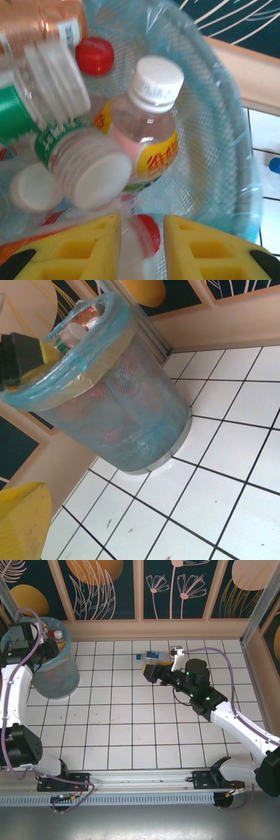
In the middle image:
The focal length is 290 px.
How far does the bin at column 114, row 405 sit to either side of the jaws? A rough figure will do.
That's 8 cm left.

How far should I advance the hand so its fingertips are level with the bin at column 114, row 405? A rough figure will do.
33 cm from the fingertips.

